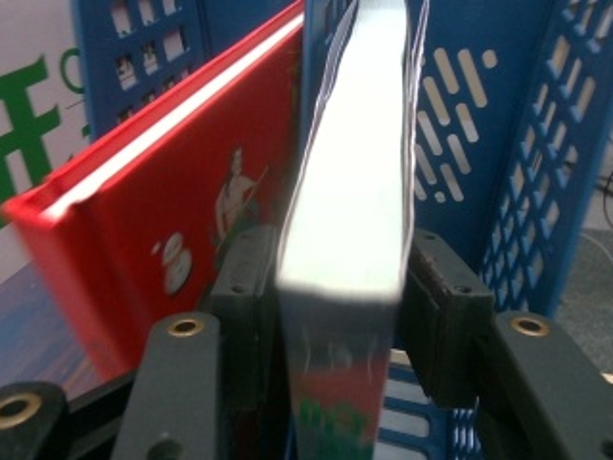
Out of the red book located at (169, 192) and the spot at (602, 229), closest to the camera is the red book located at (169, 192).
